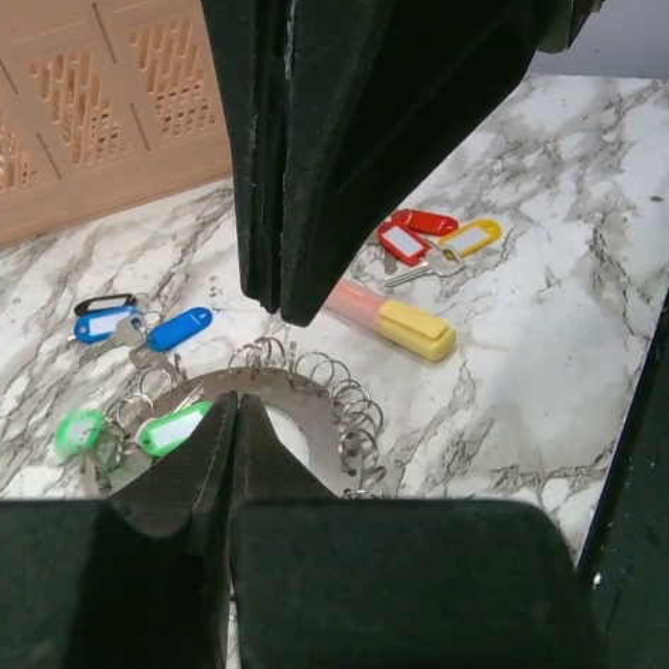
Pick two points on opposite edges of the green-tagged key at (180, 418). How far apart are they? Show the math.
True size ≈ 4.6 cm
Endpoints: (142, 450), (204, 400)
Size in pixels = √((204 − 142)² + (450 − 400)²) = 80 px
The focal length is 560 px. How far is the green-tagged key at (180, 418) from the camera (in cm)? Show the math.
Depth = focal length × true size ÷ size in pixels = 560 × 4.6 ÷ 80 = 32.2 cm
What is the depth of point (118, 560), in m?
0.04
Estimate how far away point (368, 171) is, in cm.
11.9
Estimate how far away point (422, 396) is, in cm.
30.3
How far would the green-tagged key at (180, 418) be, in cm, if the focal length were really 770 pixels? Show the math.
Depth = focal length × true size ÷ size in pixels = 770 × 4.6 ÷ 80 = 44.3 cm
